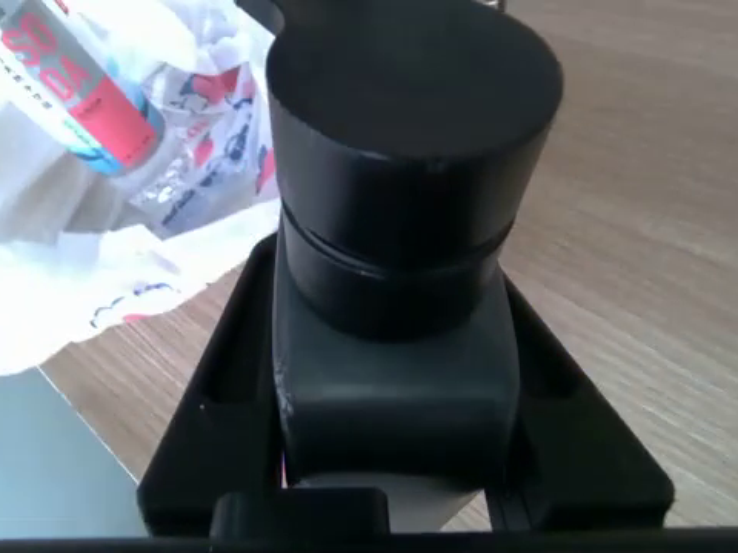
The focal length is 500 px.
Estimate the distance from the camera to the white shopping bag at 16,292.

Approx. 25.0 centimeters

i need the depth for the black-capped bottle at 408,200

Approx. 5.5 centimeters

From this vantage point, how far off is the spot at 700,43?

Approx. 30.8 centimeters

